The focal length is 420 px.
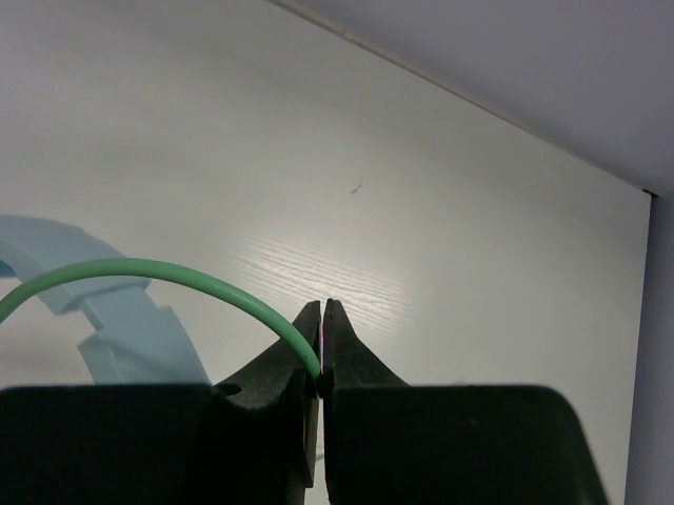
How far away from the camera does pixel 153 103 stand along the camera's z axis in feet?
1.43

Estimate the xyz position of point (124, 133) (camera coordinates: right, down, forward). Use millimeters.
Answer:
(-219, -125, 422)

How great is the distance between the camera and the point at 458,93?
22.47 inches

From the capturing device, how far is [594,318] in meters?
0.56

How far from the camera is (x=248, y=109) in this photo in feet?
1.53

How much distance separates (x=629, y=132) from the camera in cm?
54.3

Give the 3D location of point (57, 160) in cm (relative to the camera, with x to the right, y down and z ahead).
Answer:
(-27.2, -9.2, 39.8)

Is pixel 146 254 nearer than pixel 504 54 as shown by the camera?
Yes

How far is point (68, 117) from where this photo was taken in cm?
40.8

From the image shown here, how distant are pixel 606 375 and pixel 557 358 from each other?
0.08 meters

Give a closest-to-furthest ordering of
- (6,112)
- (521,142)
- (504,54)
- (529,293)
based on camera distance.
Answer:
(6,112), (504,54), (529,293), (521,142)

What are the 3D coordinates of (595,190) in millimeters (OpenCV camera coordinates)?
(375, -95, 604)

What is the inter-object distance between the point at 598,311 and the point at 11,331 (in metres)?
0.67

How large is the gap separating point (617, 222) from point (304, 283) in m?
0.48

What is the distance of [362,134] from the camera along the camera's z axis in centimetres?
50.6

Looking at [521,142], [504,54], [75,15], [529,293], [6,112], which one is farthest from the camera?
[521,142]

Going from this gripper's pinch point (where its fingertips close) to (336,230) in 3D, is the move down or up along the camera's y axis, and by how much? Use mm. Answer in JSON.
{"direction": "up", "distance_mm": 47}

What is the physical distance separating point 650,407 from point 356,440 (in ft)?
2.21

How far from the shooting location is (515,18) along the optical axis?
445 millimetres

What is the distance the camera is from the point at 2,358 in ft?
1.16

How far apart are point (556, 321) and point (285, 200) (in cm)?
37.8

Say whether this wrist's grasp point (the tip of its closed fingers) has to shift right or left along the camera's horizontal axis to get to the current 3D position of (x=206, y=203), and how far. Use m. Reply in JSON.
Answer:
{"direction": "left", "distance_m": 0.132}

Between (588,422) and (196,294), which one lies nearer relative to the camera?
(196,294)

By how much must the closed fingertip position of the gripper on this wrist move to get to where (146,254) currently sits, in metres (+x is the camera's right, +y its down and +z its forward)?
(-0.183, -0.021, 0.256)

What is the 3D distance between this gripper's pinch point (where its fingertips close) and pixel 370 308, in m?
0.32

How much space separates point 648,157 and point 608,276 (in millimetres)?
175

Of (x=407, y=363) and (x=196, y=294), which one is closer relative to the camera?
(x=196, y=294)
